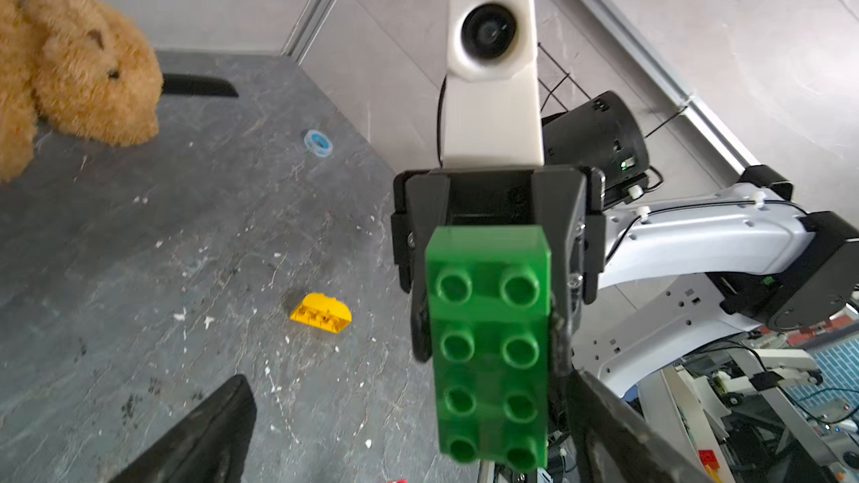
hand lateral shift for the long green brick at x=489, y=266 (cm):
right by 1.9
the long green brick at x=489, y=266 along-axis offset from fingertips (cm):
0.8
